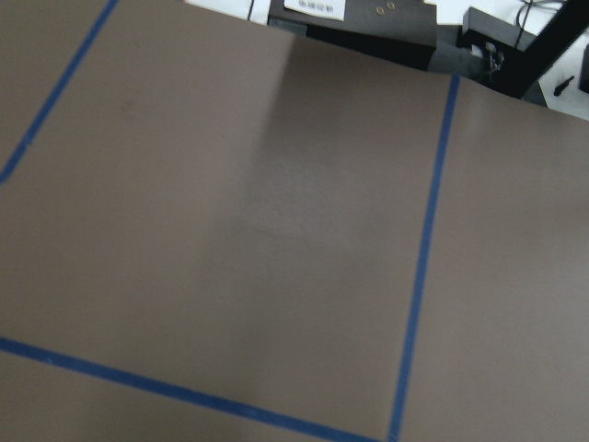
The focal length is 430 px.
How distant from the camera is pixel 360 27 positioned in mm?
559

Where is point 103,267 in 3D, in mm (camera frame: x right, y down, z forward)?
(-169, 42, 374)

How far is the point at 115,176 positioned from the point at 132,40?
164mm

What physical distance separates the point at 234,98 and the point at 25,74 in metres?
0.212

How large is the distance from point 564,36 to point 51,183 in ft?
1.846

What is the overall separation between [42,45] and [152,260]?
0.268 m

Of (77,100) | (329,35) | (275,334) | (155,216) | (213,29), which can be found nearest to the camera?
(275,334)

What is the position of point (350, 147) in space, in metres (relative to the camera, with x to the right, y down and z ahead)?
(0.058, -0.076, 0.450)

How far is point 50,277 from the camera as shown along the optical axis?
1.197 ft

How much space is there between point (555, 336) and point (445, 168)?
0.194 metres

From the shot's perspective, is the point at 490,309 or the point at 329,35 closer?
the point at 490,309

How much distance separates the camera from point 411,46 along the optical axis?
56.2 cm

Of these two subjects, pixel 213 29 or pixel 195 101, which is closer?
pixel 195 101

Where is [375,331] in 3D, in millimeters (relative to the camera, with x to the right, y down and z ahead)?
(72, 101, 384)

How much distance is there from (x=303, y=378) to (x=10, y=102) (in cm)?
38.5

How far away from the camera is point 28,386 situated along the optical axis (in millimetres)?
334

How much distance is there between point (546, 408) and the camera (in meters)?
0.379

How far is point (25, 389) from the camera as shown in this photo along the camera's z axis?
1.091 ft

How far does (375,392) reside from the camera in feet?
1.199

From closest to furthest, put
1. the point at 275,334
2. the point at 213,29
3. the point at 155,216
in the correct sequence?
the point at 275,334
the point at 155,216
the point at 213,29

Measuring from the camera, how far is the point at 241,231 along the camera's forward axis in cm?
40.1

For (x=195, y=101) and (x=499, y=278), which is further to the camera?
(x=195, y=101)

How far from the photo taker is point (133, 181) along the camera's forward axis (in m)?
0.406
